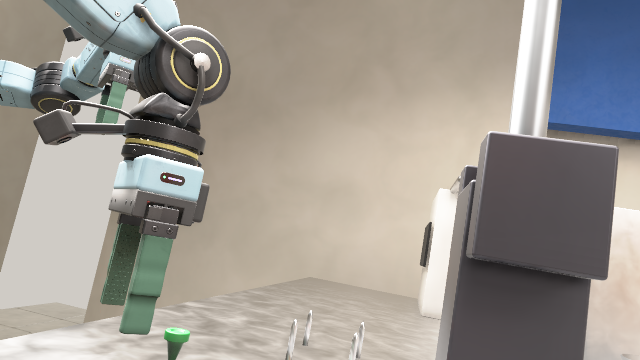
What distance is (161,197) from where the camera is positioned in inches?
13.26

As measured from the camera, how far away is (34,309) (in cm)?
406.8

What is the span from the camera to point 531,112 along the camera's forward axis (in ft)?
0.798

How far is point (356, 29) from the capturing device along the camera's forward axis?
2.574m

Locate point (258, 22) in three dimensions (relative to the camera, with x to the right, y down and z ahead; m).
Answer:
(-0.377, -0.965, 2.699)

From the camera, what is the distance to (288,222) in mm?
2448

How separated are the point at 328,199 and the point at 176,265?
95.4cm

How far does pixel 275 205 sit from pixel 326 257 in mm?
409

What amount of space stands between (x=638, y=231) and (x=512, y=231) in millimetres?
1041

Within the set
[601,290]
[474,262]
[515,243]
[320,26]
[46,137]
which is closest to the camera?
[515,243]

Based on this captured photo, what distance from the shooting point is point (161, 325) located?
622mm

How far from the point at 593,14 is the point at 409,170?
1.191 meters

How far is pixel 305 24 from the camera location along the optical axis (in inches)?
103.90

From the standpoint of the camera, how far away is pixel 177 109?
1.211 feet

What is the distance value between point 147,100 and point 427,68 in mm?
2280

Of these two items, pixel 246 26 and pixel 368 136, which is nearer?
pixel 368 136

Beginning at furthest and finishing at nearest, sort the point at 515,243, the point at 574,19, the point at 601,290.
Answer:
1. the point at 574,19
2. the point at 601,290
3. the point at 515,243

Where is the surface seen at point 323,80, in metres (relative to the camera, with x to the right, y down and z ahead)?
(0.020, -0.577, 2.556)

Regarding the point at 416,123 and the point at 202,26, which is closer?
the point at 416,123

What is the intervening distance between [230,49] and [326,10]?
0.629 meters

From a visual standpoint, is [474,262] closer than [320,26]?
Yes

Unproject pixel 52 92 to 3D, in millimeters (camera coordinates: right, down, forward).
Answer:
(-555, -181, 914)

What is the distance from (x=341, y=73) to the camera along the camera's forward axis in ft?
8.345
